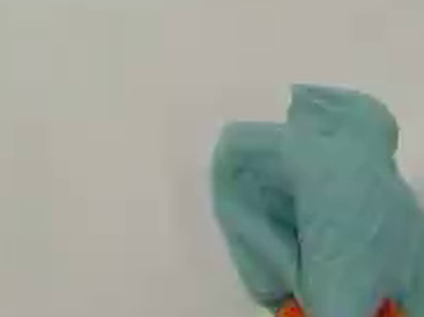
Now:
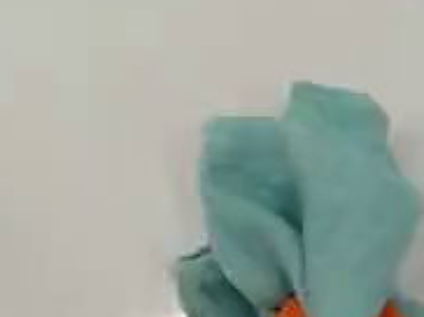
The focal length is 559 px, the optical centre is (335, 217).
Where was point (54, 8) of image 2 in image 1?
[271, 65]
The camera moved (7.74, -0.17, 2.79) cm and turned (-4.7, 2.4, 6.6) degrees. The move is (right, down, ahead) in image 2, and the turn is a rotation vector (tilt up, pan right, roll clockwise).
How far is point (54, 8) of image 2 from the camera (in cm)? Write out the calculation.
Same point in image 1: (271, 65)
Lens distortion: small
Corrected for the turn = (271, 65) rotated by (4.7, -2.4, -6.6) degrees = (225, 24)
Parallax in x = 225 - 54 = 171 px
Pixels from centre = 225 - 335 = -110 px
Depth = (focal length * move right - pixels from centre * move ahead) / parallax = (559 * 7.74 - (-110) * 2.79) / 171 = (4326.66 - (-306.9)) / 171 = 4633.56 / 171 = 27.1 cm
